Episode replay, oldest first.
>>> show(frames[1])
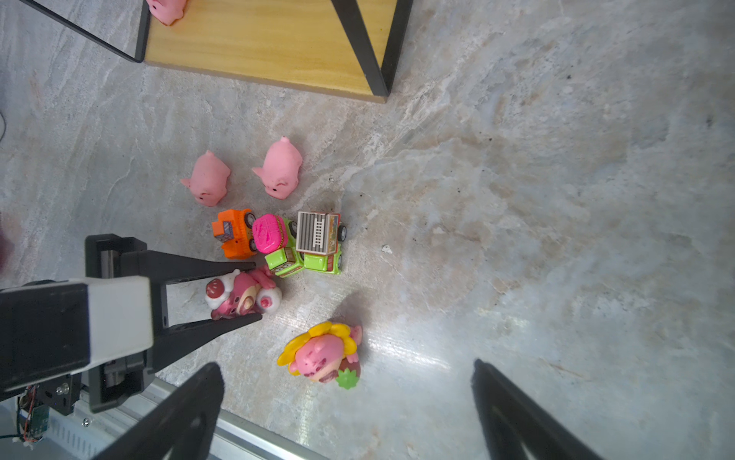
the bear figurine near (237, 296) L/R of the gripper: left
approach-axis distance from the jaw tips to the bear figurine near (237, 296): 9.8 centimetres
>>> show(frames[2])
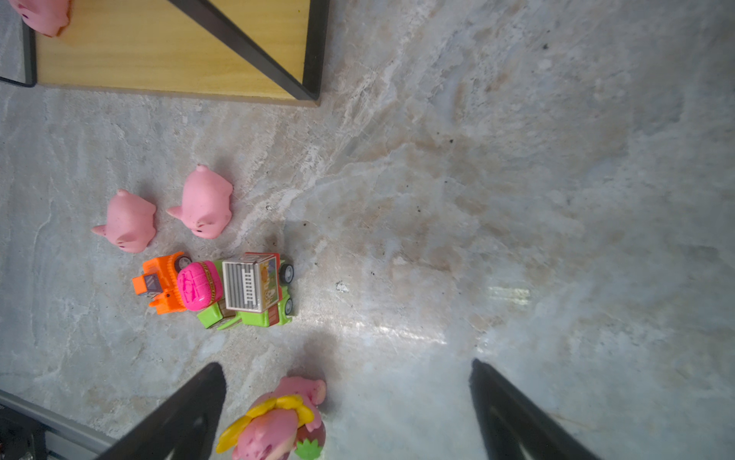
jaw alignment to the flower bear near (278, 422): left 3.8 centimetres, then down 7.0 centimetres
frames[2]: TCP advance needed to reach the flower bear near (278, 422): 2.4 centimetres
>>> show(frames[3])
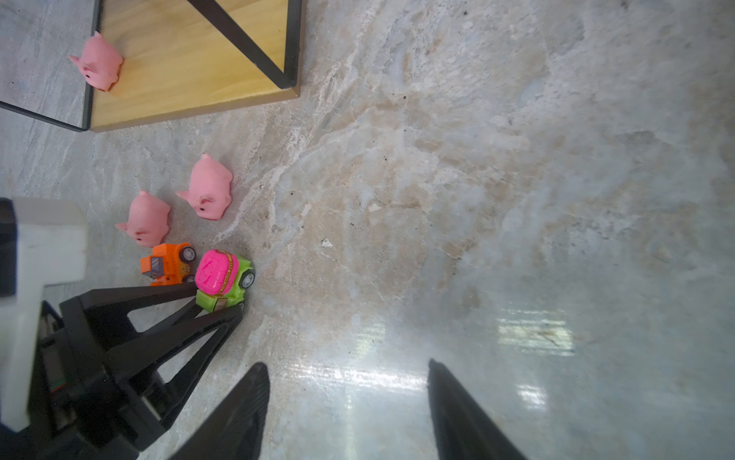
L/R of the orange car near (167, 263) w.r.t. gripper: left
